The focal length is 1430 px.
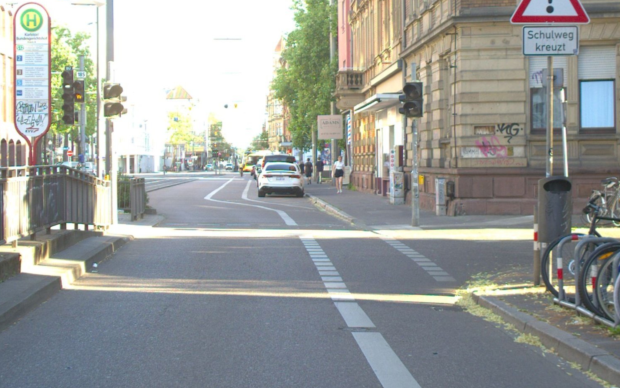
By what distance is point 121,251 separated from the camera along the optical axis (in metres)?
21.6

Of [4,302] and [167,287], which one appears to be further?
[167,287]

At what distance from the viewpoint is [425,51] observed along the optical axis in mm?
42613

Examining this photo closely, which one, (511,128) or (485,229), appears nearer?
(485,229)

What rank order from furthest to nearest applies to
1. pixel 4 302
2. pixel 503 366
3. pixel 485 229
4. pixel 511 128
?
pixel 511 128, pixel 485 229, pixel 4 302, pixel 503 366

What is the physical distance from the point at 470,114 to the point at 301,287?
18351 mm

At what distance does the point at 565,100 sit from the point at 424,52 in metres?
9.40

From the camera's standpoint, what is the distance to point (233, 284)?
17413mm

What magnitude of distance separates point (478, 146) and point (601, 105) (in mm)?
3078

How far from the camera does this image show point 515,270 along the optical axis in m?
19.5

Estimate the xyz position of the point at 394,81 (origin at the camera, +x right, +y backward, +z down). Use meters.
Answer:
(3.19, -54.34, -4.24)

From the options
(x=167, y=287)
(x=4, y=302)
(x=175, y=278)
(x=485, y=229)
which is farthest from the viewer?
(x=485, y=229)

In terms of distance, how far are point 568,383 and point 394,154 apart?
44.2 meters

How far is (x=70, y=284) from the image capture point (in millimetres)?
15849

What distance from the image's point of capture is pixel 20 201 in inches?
647

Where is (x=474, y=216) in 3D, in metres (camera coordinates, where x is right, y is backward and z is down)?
(3.88, -33.88, 0.53)

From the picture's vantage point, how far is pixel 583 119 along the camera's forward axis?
3377cm

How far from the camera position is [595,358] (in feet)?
34.9

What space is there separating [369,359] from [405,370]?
61 centimetres

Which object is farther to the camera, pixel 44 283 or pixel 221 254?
pixel 221 254

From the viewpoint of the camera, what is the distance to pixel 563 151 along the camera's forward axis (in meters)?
33.9

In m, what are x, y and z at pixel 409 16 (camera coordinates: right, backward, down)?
(3.37, -48.42, -5.96)

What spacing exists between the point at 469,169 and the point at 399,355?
2320 centimetres
